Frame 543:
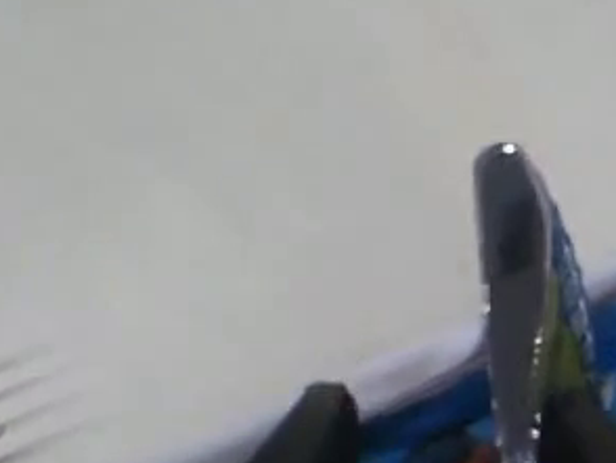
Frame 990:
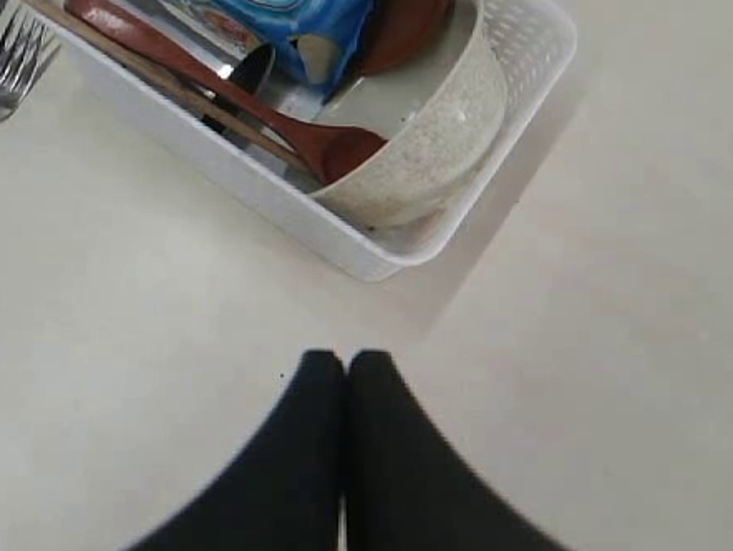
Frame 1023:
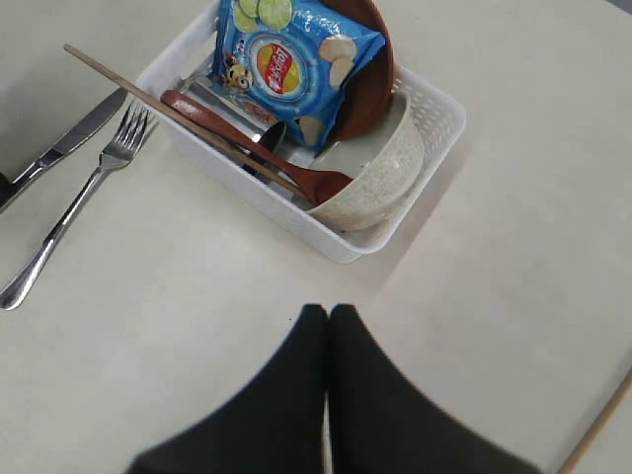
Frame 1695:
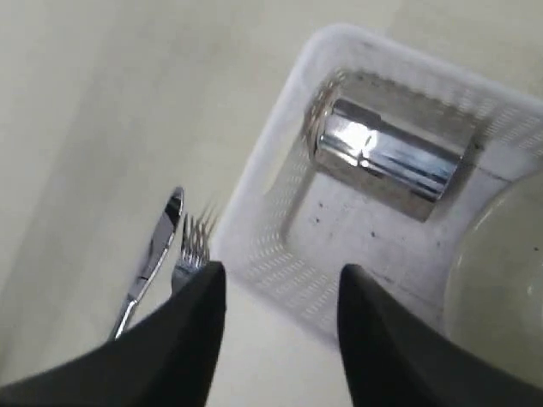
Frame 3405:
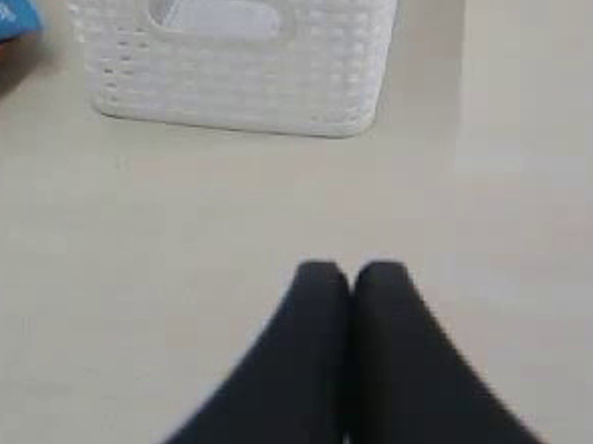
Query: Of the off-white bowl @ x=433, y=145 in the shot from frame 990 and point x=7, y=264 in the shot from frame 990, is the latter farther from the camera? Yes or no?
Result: yes
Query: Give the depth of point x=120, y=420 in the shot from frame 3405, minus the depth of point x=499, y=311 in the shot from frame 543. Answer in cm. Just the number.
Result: 19.6
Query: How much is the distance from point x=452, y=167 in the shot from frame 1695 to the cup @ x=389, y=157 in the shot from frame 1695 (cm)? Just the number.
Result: 3.3
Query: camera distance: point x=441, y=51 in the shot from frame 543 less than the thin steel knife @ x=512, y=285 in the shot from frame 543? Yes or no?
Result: no
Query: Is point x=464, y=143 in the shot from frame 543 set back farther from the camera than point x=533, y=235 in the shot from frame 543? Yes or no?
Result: yes
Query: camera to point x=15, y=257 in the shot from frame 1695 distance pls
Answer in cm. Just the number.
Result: 40.4
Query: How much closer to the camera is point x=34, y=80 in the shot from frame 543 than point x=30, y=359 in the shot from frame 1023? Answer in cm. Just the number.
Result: 15.7
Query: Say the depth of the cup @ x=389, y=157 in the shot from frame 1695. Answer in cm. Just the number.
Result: 23.7
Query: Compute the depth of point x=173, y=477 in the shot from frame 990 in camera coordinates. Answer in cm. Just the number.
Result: 39.3
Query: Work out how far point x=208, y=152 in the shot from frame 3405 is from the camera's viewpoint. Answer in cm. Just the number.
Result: 42.8
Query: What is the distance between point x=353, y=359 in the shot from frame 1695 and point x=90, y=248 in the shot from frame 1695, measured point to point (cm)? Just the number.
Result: 32.4
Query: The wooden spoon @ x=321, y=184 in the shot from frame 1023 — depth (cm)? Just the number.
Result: 37.9
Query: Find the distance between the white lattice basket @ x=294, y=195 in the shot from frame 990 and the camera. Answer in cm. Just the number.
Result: 34.2
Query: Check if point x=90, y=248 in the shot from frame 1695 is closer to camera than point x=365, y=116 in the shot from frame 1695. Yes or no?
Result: no
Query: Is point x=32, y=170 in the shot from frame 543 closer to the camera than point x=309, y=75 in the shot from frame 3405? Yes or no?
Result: yes
